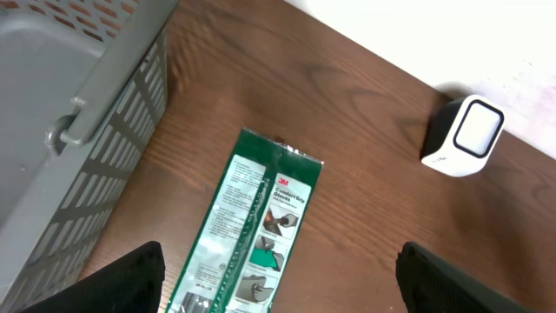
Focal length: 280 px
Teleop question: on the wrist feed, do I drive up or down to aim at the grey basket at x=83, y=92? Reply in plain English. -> Head up to aim at the grey basket at x=83, y=92.
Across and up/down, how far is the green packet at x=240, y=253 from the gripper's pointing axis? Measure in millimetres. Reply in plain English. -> To center the green packet at x=240, y=253 on the tool axis, the gripper moves 55 mm left and 224 mm down.
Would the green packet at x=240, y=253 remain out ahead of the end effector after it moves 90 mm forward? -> Yes.
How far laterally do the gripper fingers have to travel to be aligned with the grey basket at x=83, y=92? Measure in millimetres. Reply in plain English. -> 95 mm left or so.
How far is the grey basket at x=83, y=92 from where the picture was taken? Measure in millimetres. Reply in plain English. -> Somewhere near 136 mm.
